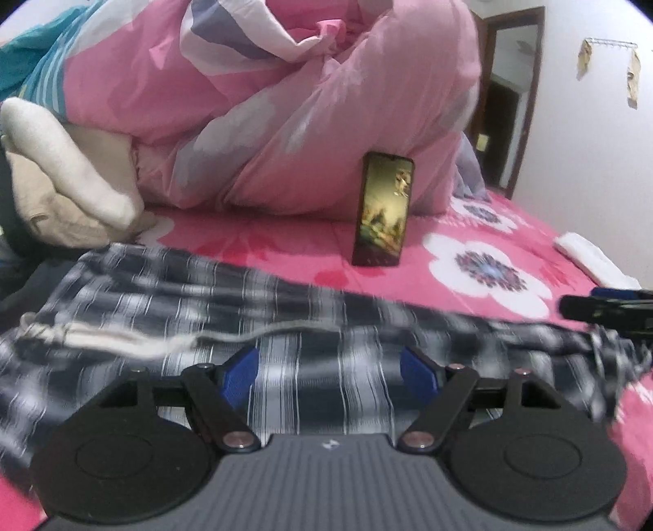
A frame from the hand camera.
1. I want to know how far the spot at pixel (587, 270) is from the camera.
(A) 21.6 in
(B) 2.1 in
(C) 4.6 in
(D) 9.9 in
(A)
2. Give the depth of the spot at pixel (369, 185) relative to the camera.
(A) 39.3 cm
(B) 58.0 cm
(A)
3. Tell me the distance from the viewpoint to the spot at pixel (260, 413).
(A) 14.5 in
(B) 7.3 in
(B)
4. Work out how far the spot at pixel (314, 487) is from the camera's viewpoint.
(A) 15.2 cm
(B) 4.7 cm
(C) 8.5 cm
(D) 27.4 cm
(B)
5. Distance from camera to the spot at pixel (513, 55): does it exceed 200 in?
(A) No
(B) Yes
(A)
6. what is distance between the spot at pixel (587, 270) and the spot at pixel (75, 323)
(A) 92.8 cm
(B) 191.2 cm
(A)
